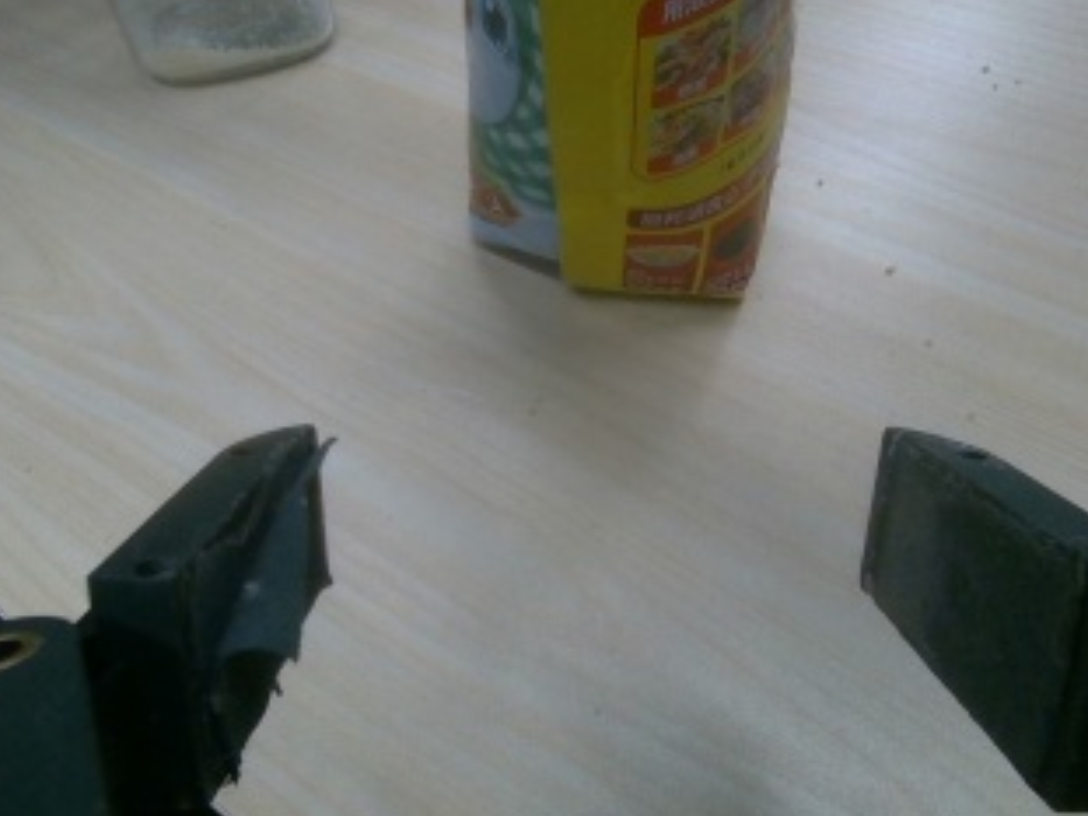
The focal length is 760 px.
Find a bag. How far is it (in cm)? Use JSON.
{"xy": [641, 138], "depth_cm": 14.6}
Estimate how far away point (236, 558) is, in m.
0.073
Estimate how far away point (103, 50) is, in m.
0.289
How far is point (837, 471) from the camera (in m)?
0.165
